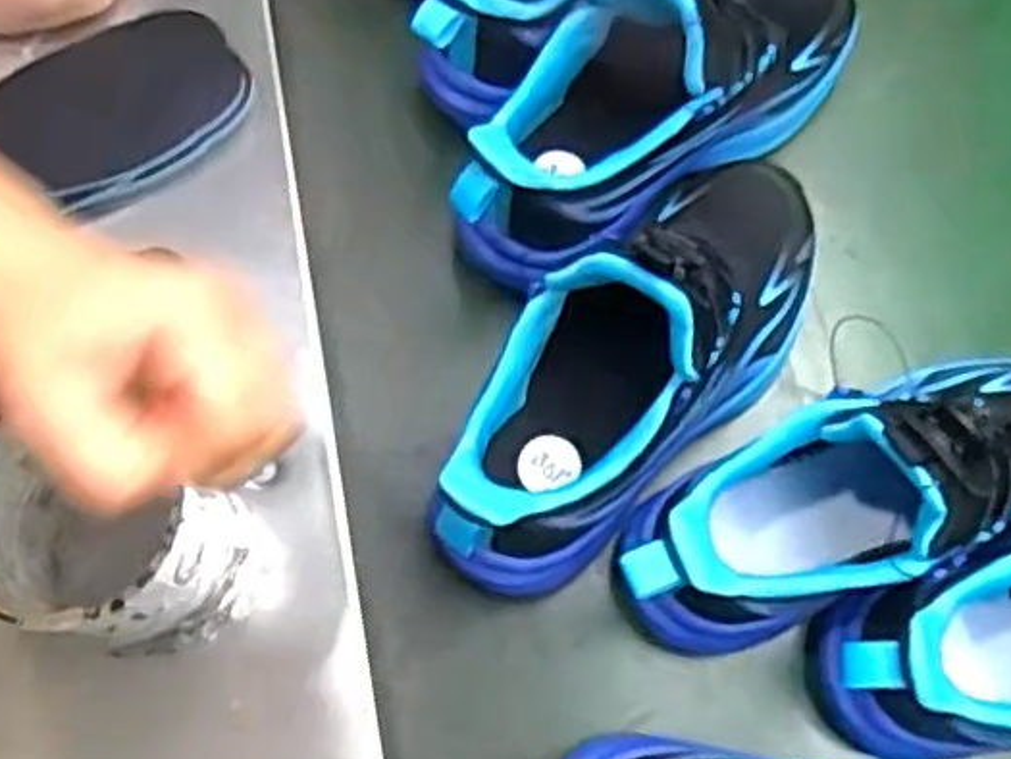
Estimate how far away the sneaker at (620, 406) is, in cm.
48.2
